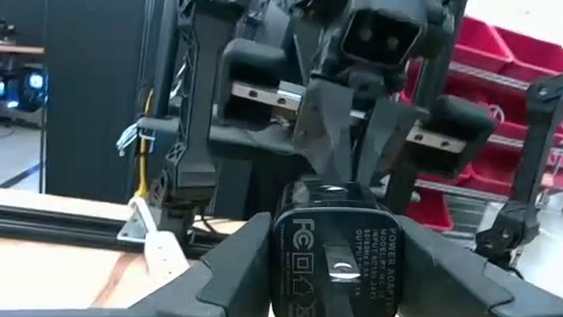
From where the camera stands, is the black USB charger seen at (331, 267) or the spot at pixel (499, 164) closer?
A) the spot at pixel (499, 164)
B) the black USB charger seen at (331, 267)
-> B)
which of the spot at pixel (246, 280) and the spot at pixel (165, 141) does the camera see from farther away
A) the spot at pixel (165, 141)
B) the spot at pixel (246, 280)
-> A)
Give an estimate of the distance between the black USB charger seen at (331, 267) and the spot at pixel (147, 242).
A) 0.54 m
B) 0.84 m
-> A)
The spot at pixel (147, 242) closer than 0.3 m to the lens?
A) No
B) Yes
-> A)
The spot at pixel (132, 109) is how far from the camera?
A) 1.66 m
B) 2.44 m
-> B)
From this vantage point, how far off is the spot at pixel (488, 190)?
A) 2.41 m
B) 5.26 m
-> A)
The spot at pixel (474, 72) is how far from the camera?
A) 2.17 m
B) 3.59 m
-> A)
